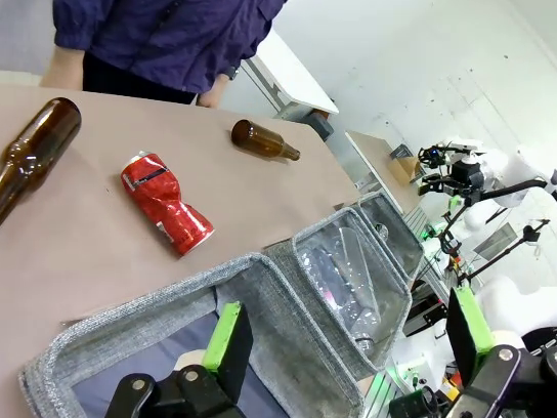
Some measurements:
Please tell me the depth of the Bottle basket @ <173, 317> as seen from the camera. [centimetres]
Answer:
Estimated at 35.6 centimetres.
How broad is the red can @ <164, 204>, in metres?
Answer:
Looks like 0.051 metres.
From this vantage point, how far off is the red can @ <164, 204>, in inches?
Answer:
Looks like 15.8 inches.
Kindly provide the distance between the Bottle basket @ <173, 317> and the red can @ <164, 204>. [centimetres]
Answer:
12.8 centimetres or so.
